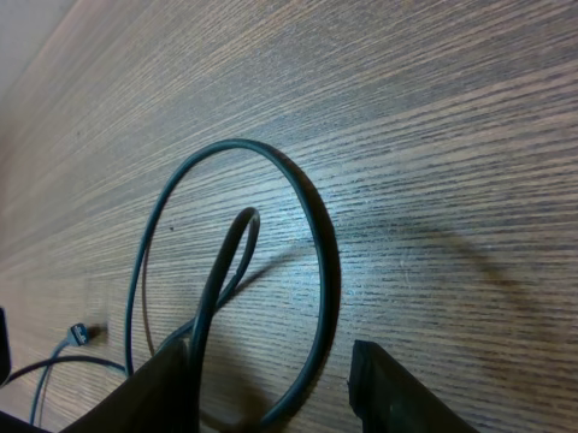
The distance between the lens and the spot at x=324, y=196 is 14.2 centimeters.
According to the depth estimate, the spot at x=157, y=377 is 7.1 centimeters from the camera.
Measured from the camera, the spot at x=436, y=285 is 11.2 centimeters away.
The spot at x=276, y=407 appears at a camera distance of 14.4 centimeters.
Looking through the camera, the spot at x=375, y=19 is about 13.6 centimeters away.
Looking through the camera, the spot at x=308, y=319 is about 14.0 centimeters away.
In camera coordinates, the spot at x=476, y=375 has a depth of 10.2 centimeters.
